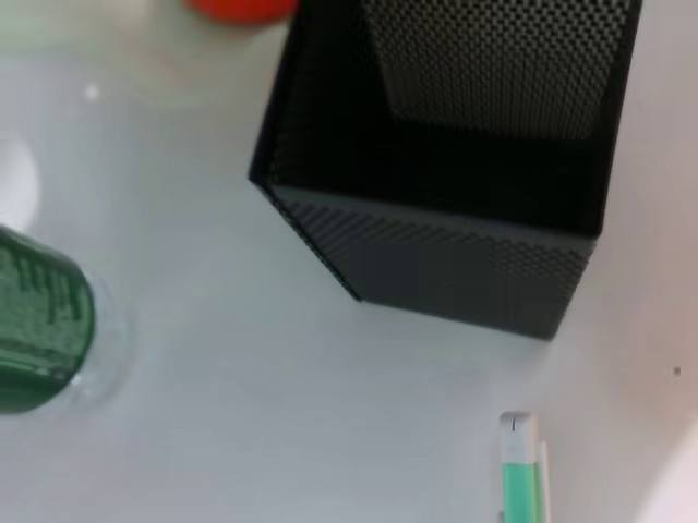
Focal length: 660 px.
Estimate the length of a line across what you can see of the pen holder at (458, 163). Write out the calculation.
Actual size: about 7.2 cm
Opposite edges: (266, 112), (609, 173)
Size in the image = sqrt((609 - 266)^2 + (173 - 112)^2) = 348 px
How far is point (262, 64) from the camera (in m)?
0.279
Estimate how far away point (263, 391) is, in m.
0.240
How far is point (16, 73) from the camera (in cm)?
30.4
